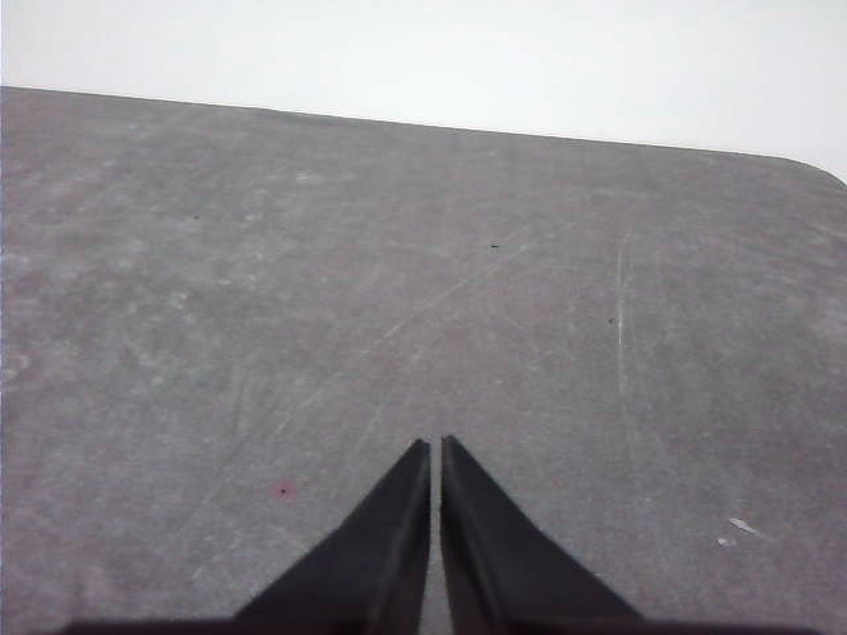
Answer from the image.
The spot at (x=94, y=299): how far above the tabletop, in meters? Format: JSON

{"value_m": 0.000}

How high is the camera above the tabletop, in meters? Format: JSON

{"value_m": 0.206}

